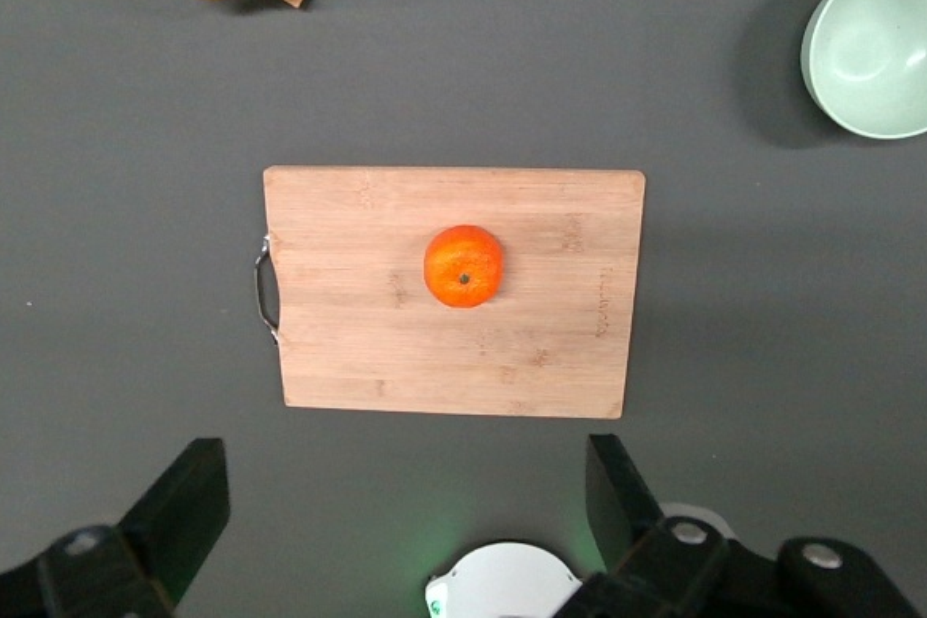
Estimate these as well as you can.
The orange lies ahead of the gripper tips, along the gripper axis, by 33.3 centimetres.
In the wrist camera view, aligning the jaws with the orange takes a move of 2.2 centimetres right and 2.5 centimetres up.
